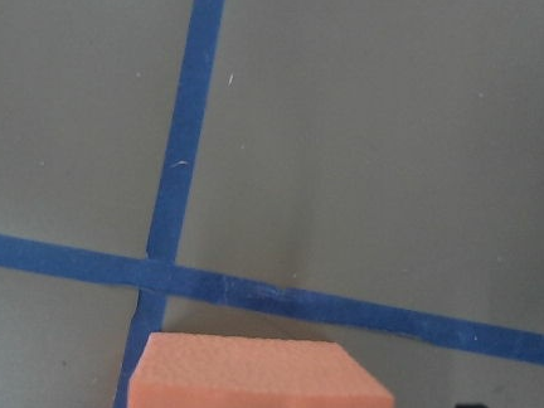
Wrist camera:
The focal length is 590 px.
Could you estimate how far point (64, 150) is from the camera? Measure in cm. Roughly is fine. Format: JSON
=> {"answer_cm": 19}
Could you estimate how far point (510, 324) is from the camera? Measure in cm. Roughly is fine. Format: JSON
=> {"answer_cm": 20}
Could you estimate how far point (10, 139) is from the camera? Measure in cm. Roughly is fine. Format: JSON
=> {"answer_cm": 18}
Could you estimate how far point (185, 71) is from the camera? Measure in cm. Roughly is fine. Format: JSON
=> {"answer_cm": 19}
